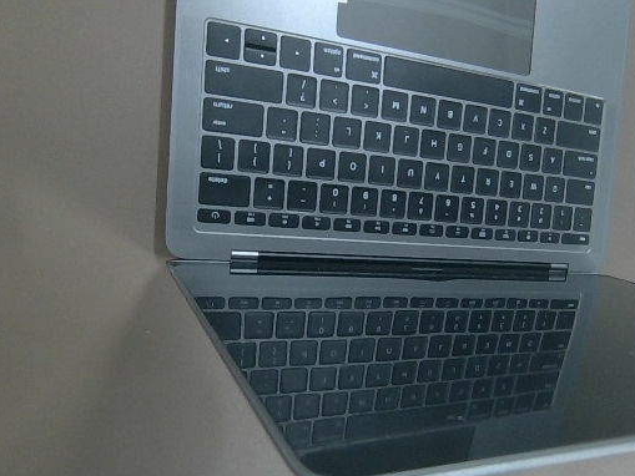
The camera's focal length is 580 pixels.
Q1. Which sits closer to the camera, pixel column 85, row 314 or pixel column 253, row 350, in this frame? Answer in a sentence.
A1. Of pixel column 85, row 314 and pixel column 253, row 350, the one in front from the camera's view is pixel column 253, row 350.

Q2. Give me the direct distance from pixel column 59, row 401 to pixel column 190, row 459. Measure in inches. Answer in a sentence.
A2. The straight-line distance between pixel column 59, row 401 and pixel column 190, row 459 is 2.9 in.

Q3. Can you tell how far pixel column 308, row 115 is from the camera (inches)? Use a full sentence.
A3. The distance from the camera to pixel column 308, row 115 comes out to 12.4 in.

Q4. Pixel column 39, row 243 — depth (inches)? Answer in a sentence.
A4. From the lens, pixel column 39, row 243 is about 10.9 in away.

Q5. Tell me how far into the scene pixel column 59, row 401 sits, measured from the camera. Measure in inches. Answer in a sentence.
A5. Pixel column 59, row 401 lies at roughly 11.2 in from the camera.

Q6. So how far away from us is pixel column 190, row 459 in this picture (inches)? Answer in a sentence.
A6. The image puts pixel column 190, row 459 at a depth of 12.3 in.

